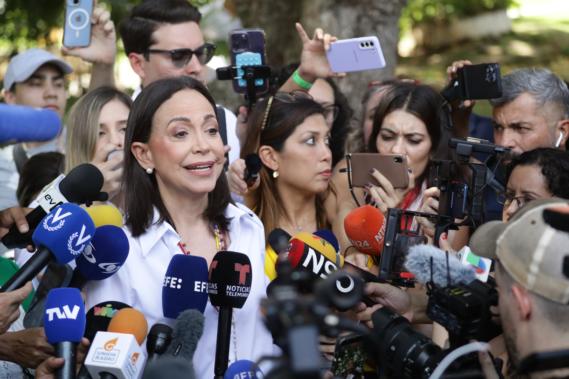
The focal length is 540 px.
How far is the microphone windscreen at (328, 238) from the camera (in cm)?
305.7
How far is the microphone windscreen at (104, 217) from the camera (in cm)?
259.2
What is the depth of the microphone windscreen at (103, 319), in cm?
221.3
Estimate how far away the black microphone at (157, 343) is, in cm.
210.0
